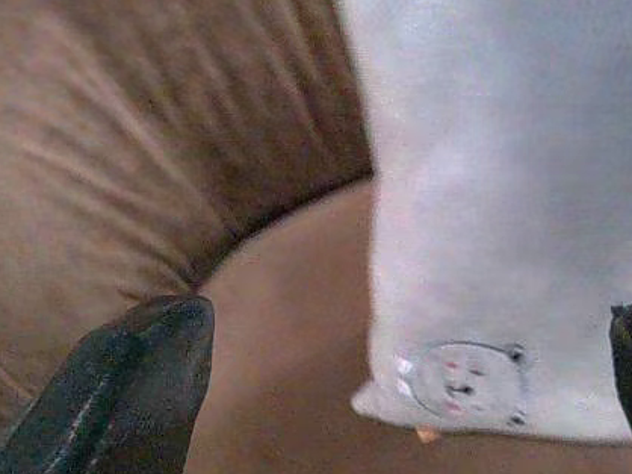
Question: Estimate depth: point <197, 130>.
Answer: about 24.4 in

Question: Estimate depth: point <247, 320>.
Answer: about 23.9 in

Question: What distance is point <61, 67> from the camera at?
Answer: about 22.1 in

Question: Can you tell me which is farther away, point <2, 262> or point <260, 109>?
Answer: point <260, 109>

